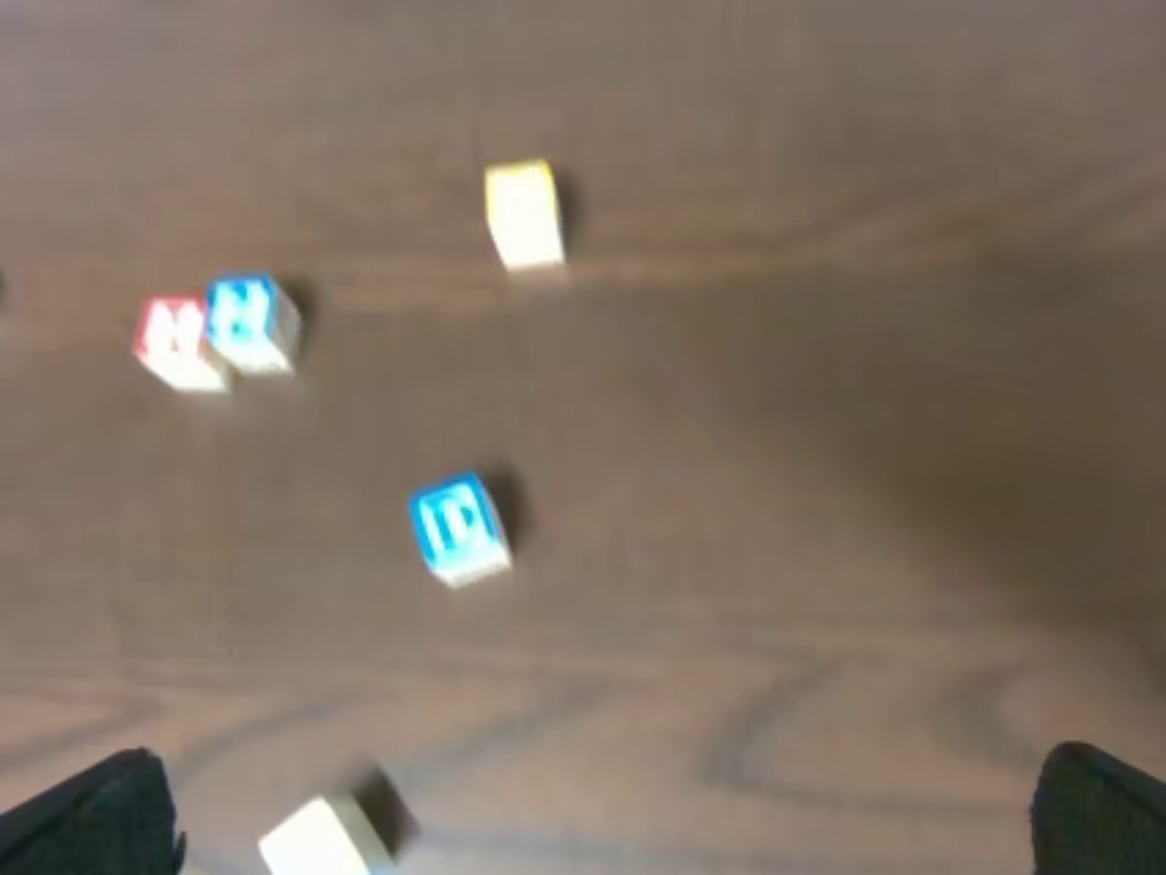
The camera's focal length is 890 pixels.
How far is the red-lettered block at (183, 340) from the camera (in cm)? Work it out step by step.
Actual size ≈ 4.2 cm
Edges: (183, 297), (183, 388)
Apparent size = 388 - 297 = 91 px
Distance from the camera = focal length * actual size / apparent size = 890 * 4.2 / 91 = 41.1 cm
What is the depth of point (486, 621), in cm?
37.1
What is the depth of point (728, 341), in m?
0.398
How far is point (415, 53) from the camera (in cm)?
47.6
